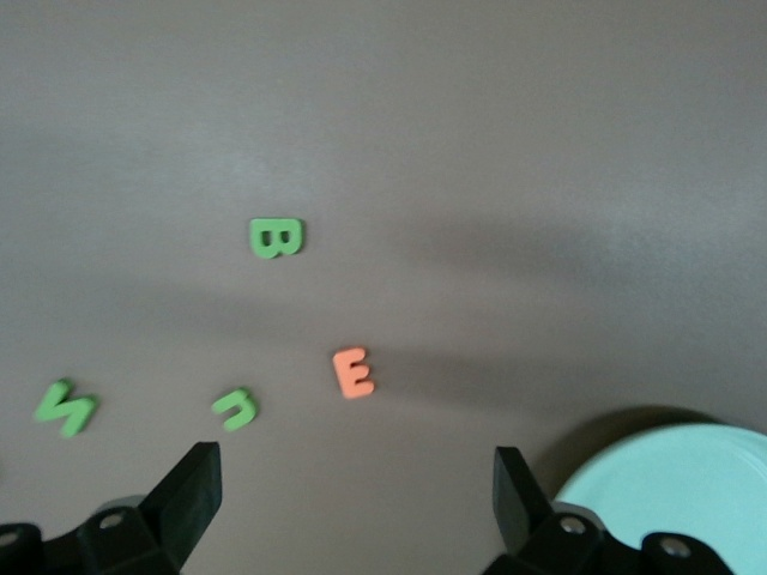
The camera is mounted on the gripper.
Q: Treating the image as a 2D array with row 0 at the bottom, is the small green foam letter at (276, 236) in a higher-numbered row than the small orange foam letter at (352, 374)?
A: Yes
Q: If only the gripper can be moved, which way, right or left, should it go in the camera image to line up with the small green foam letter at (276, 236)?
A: Left
